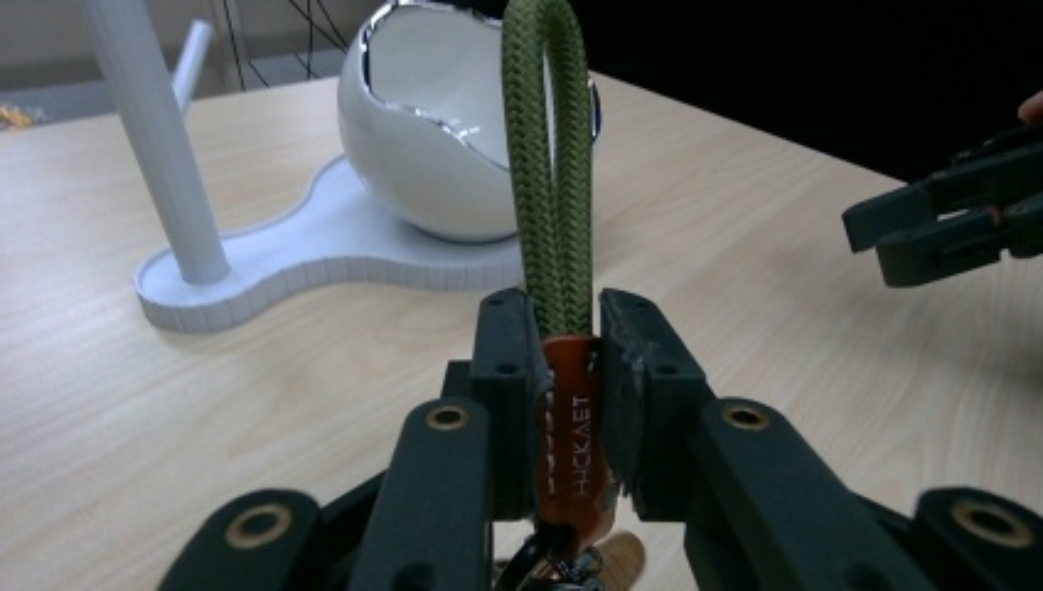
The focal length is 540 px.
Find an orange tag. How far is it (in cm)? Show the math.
Location: (574, 478)
Endpoints: (575, 336), (575, 552)
Apparent span = 552 - 336 = 216 px
True span: about 3.7 cm
Distance = focal length * true span / apparent span = 540 * 3.7 / 216 = 9.2 cm
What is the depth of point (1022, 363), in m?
0.29
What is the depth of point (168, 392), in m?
0.21
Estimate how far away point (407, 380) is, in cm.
23.0
